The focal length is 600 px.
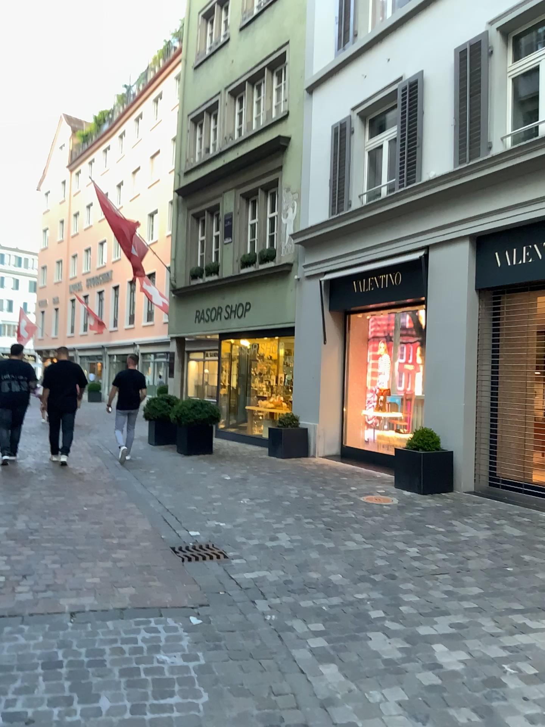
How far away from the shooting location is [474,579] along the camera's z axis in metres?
4.08

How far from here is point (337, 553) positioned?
4551 millimetres

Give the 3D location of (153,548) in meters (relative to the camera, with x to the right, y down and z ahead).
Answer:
(-0.89, 1.45, 4.55)

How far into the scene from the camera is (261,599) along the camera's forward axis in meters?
3.63

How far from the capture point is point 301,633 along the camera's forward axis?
3164mm

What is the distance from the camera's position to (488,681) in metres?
2.72

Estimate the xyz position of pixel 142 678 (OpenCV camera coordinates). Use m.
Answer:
(-0.56, 1.39, 2.59)

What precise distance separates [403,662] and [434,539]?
2172 millimetres

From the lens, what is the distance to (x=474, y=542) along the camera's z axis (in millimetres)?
4898

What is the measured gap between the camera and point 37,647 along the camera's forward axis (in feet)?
9.22

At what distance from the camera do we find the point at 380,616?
3.42 meters

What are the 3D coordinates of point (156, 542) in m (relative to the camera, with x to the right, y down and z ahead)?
(-0.90, 1.46, 4.71)

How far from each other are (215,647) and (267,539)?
195 cm

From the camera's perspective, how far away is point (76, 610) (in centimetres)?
328
